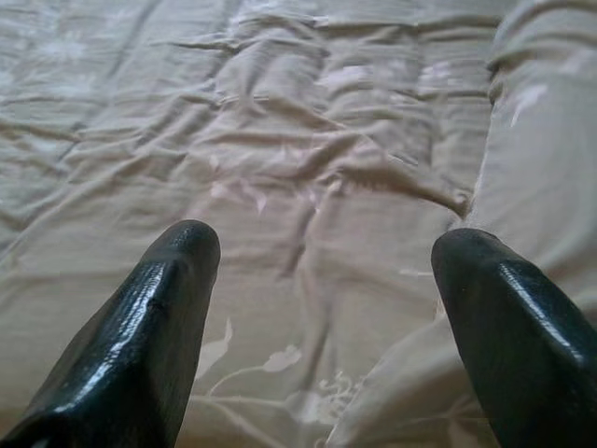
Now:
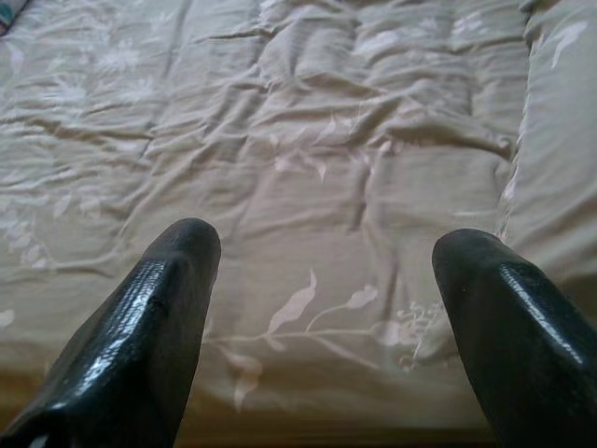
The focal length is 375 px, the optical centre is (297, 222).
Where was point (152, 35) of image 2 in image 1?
[105, 30]
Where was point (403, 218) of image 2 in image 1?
[342, 269]
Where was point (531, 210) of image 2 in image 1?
hidden
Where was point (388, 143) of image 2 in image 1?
[338, 182]
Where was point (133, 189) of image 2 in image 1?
[40, 197]
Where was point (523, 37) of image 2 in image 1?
[487, 94]
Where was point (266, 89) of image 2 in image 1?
[218, 106]
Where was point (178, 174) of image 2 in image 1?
[97, 185]
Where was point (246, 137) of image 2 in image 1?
[185, 155]
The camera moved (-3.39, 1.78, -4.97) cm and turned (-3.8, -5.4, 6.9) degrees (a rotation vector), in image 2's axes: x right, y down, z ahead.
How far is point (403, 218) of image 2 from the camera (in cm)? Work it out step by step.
In image 1: (342, 269)
Lens distortion: small
Without the rotation = (342, 269) rotated by (3.8, 5.4, -6.9) degrees = (382, 237)
Parallax in x = 382 − 403 = -21 px
Pixels from centre = 382 − 297 = 85 px
Depth = (focal length × move right − pixels from centre × move ahead) ÷ parallax = (375 × (-3.39) − 85 × (-4.97)) ÷ (-21) = (-1271.25 − (-422.45)) ÷ (-21) = -848.8 ÷ (-21) = 40.4 cm
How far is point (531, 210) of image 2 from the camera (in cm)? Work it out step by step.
In image 1: hidden, so can't triangulate
Depth by eye ≈ 29.5 cm
